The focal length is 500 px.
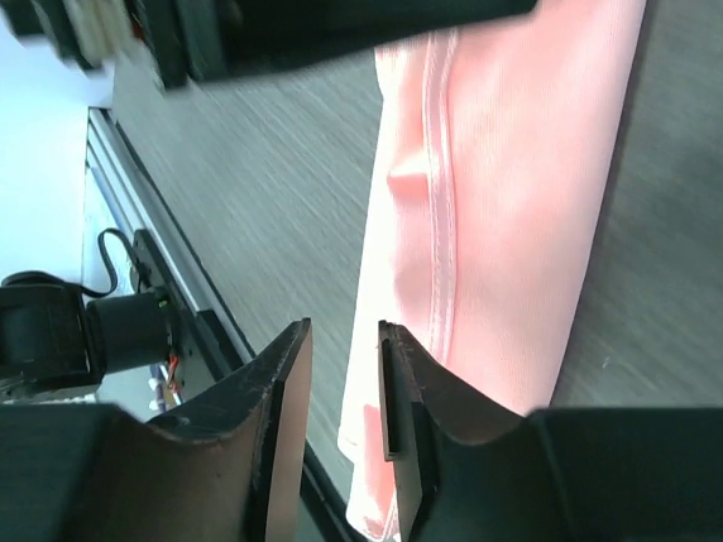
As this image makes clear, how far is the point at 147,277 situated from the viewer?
45.2cm

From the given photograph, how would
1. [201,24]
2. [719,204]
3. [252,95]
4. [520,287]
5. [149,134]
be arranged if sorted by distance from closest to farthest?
[201,24]
[719,204]
[520,287]
[252,95]
[149,134]

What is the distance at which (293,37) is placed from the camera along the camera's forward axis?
8.5 centimetres

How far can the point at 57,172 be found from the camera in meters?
0.601

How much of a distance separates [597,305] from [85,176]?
64.6 centimetres

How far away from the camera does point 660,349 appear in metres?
0.141

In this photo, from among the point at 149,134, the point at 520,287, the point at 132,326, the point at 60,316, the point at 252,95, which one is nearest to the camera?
the point at 520,287

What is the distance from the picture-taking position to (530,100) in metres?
0.146

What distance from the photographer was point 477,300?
0.170 m

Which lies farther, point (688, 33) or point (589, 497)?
point (688, 33)

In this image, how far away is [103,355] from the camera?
0.371m

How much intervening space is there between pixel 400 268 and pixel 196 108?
0.816 feet

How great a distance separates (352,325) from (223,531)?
188mm

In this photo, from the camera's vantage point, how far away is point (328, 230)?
0.253 metres

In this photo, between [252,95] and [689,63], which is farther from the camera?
[252,95]

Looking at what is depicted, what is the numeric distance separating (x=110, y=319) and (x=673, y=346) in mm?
372

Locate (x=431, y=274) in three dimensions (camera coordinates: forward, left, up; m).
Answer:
(0.175, -0.025, -0.001)

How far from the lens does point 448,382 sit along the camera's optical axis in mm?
95

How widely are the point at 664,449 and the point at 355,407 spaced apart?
20.5 centimetres

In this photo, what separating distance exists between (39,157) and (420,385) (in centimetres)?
64.2

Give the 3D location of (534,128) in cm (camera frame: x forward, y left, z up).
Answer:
(14.7, -5.1, 4.2)

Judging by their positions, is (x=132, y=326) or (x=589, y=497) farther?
(x=132, y=326)

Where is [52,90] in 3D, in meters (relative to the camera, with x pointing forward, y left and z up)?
(0.535, 0.339, 0.199)
